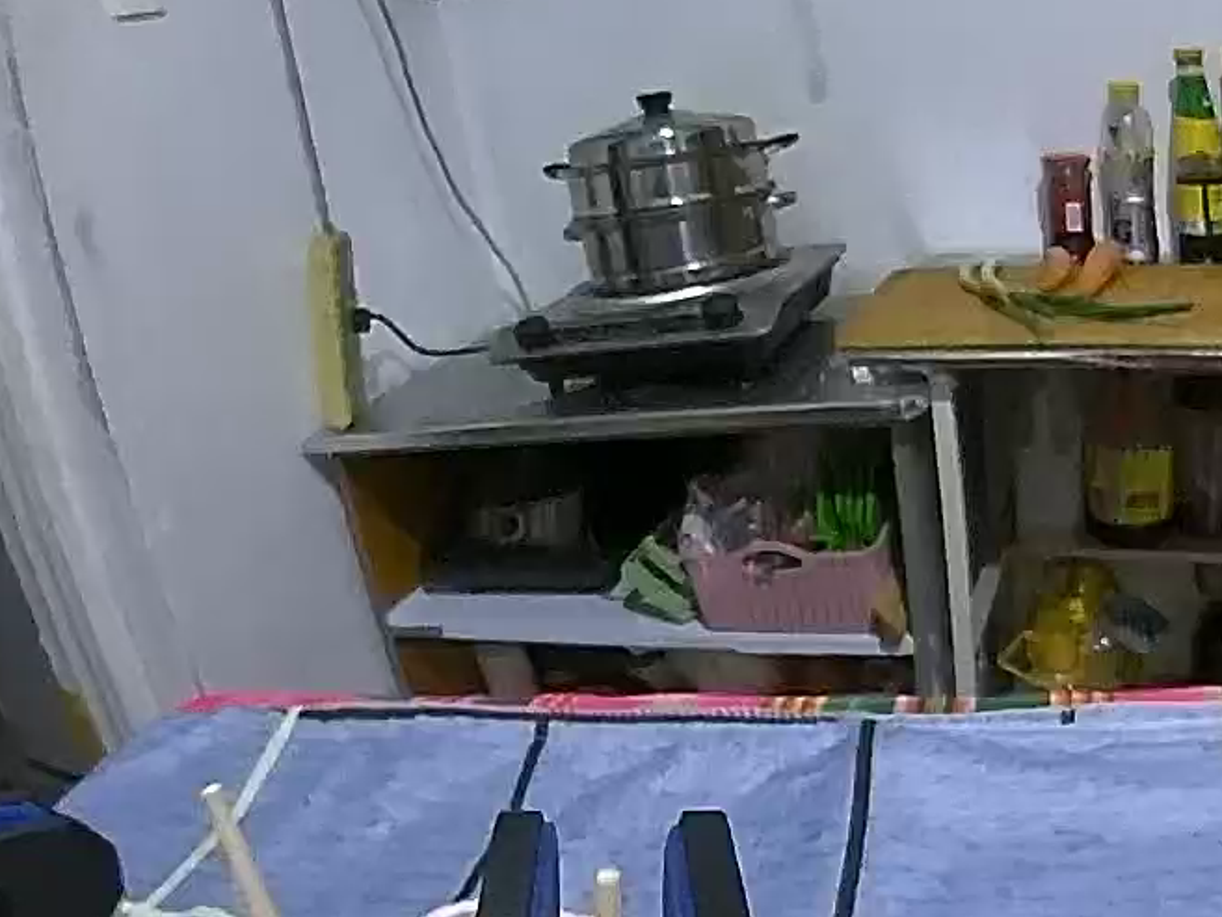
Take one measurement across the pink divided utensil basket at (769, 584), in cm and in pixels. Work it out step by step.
Actual size ≈ 21.6 cm
Edge pixels: (694, 594), (891, 581)
Size in the image = √((891 - 694)² + (594 - 581)²) = 197 px
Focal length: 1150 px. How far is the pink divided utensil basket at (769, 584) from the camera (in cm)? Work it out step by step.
Distance = focal length × actual size / size in the image = 1150 × 21.6 / 197 = 126.1 cm
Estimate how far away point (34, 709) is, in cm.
189.2
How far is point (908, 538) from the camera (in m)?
1.12
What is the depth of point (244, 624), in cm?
129.5
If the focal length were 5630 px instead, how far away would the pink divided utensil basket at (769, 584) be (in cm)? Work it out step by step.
Distance = focal length × actual size / size in the image = 5630 × 21.6 / 197 = 617.3 cm
